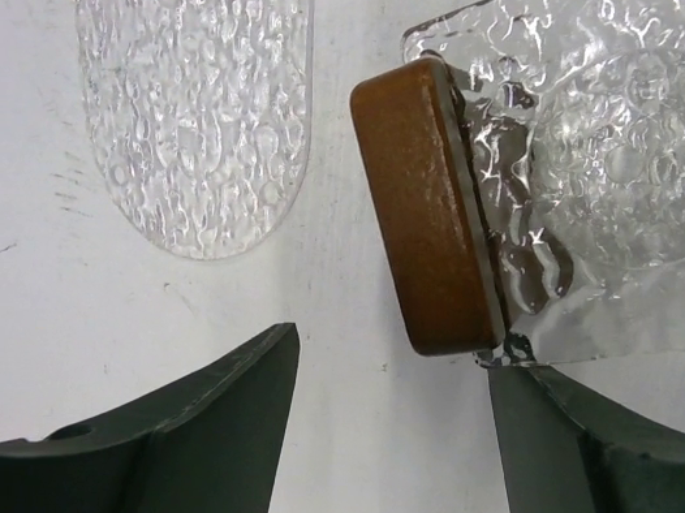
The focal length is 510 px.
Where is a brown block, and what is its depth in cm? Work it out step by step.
Pixel: (405, 120)
Opposite edges: (394, 71), (462, 352)
Size in pixels = sqrt((462 - 394)^2 + (352 - 71)^2) = 289 px
Real size: about 5.7 cm
Depth = focal length * real size / size in pixels = 510 * 5.7 / 289 = 10.1 cm
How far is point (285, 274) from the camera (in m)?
0.213
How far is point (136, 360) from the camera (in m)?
0.261
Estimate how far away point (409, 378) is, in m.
0.203
